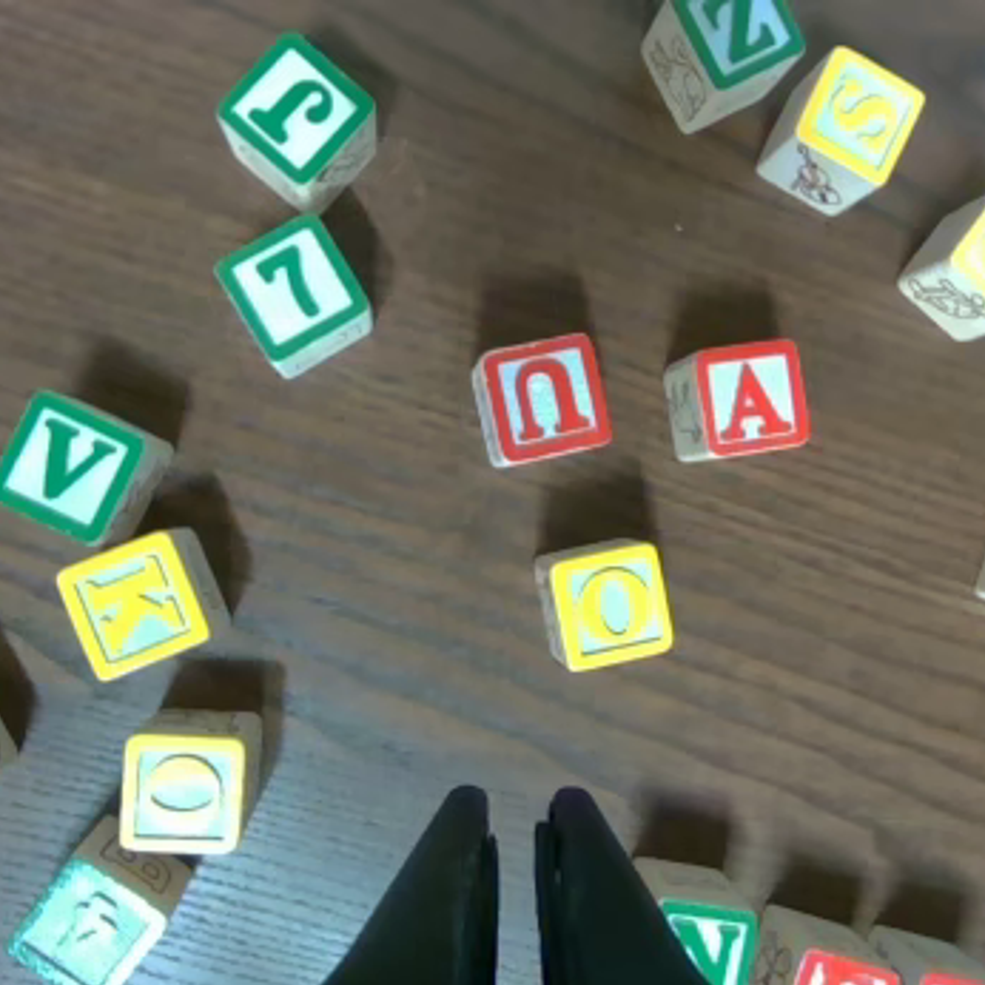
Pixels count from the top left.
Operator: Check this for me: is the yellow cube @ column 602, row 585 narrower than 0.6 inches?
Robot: No.
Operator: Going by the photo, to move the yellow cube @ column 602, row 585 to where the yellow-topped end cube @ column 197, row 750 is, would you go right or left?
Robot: left
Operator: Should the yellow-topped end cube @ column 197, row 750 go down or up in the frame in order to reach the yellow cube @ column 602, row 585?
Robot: up
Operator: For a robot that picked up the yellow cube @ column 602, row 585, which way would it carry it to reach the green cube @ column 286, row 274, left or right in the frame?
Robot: left
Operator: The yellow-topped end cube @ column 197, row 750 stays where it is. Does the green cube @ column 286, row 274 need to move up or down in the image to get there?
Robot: down
